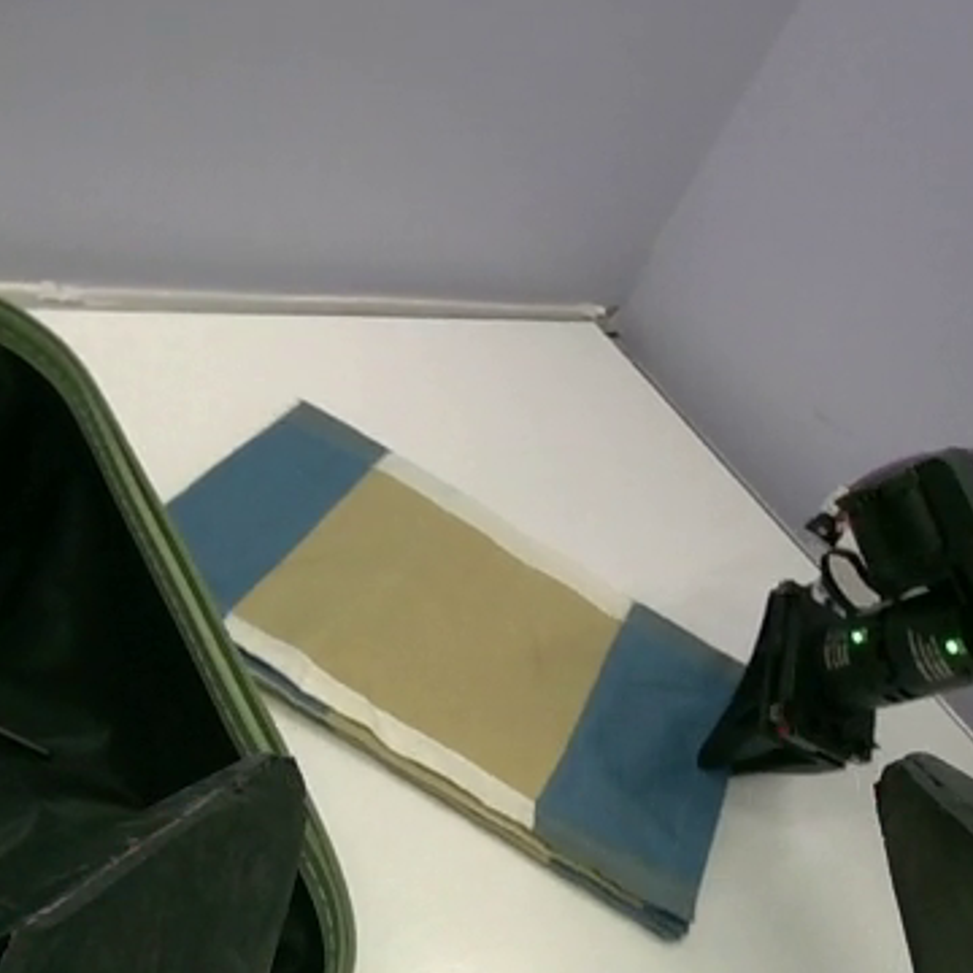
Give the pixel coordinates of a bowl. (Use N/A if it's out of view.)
N/A

